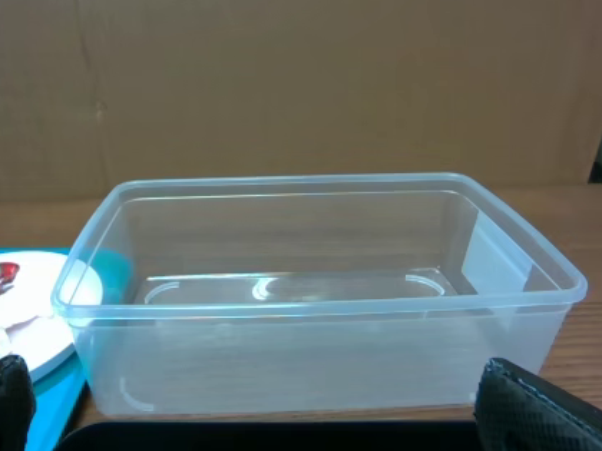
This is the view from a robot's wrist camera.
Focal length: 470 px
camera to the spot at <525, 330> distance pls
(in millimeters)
283
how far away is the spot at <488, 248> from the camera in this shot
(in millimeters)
377
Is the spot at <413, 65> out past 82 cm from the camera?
no
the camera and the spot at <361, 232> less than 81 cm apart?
yes
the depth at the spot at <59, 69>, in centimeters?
51.4
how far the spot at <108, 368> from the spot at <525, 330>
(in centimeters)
24.8
